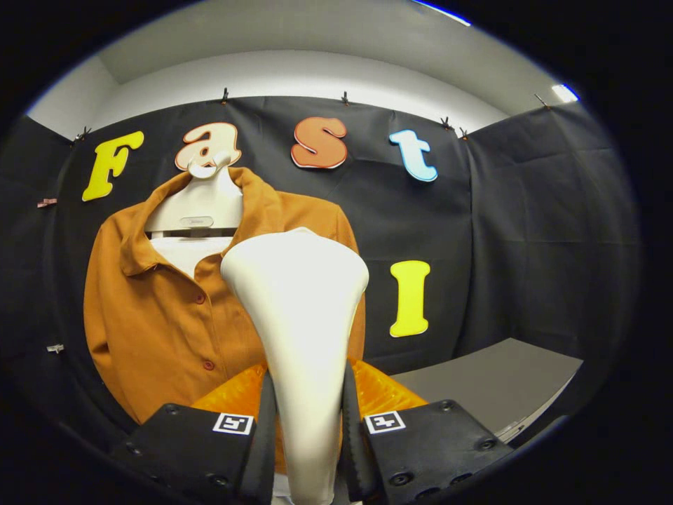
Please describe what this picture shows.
A gripper holds a smooth white object in front of an orange buttoned shirt hanging before a black backdrop decorated with colourful letters, with a grey surface to the right.
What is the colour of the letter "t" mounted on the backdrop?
The letter "t" is light blue.
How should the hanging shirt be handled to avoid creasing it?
Lift gently by the shoulders.
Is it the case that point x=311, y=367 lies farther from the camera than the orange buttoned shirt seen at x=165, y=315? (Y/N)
N
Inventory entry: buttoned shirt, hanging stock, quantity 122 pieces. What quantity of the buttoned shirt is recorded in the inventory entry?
122 pieces
